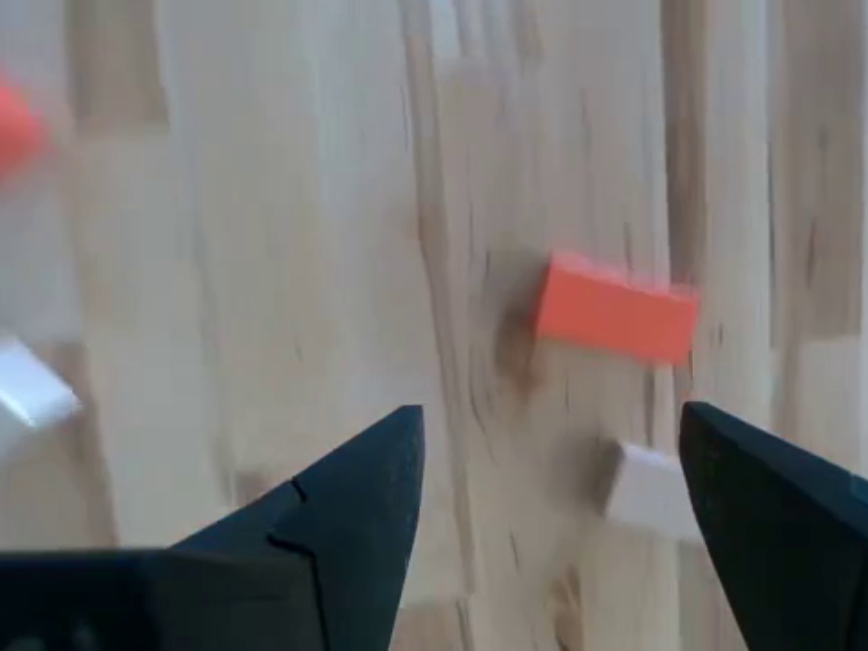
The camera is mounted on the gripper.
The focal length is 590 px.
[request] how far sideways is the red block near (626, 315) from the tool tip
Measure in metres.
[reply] I'd say 0.037 m right.
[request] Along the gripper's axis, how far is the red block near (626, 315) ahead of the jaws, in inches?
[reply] The red block near (626, 315) is 4.5 in ahead.
